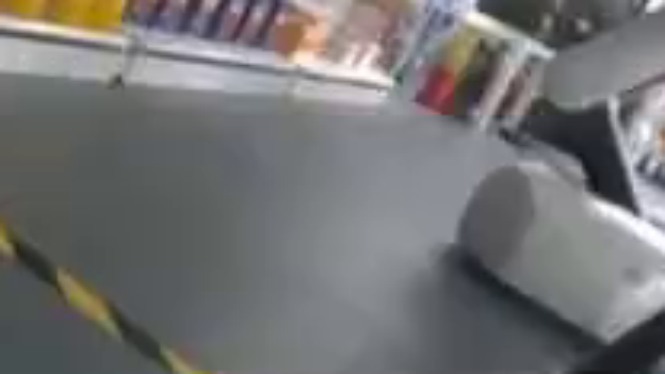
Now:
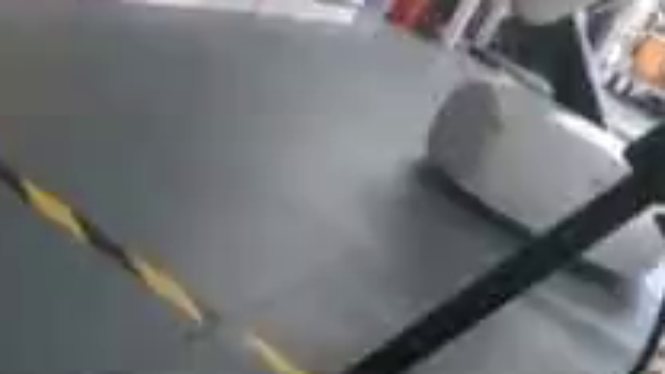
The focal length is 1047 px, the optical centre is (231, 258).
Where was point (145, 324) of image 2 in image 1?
out of view
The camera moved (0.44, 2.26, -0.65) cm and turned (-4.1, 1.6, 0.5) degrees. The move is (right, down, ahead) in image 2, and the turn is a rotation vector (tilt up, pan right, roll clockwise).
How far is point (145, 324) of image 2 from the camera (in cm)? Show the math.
Same point in image 1: out of view, so can't triangulate
Depth by eye: about 111.6 cm
